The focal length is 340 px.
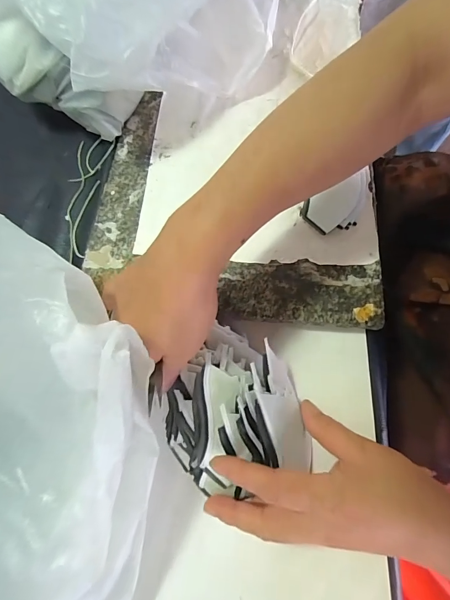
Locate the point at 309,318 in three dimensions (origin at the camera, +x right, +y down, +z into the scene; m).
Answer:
(0.079, 0.015, 0.313)

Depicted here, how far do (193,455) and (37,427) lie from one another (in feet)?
0.384

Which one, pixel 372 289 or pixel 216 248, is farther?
pixel 372 289

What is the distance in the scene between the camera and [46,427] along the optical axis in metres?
0.261

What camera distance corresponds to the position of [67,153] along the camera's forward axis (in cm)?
41.8

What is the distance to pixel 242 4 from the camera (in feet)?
1.081

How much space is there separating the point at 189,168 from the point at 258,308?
18.0 centimetres

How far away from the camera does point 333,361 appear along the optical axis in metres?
0.327

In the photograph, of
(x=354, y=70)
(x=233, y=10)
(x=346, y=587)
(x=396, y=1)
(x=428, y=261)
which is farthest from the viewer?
(x=396, y=1)

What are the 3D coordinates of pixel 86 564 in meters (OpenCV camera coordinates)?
(-0.085, 0.162, 0.240)

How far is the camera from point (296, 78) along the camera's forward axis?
393 millimetres

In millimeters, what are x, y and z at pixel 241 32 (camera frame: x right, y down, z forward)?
(18, -306, 344)

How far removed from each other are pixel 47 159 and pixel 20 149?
42 millimetres

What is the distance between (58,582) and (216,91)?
446 millimetres

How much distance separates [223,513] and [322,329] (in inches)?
6.77

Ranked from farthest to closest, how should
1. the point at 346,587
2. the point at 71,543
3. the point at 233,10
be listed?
1. the point at 233,10
2. the point at 346,587
3. the point at 71,543

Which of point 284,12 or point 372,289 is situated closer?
point 372,289

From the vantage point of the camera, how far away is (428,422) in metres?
0.415

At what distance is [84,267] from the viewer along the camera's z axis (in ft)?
1.148

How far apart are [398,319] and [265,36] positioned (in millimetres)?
390

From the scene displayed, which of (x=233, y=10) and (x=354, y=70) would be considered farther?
(x=233, y=10)

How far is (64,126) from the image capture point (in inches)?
16.39

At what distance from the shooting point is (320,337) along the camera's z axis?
13.09 inches
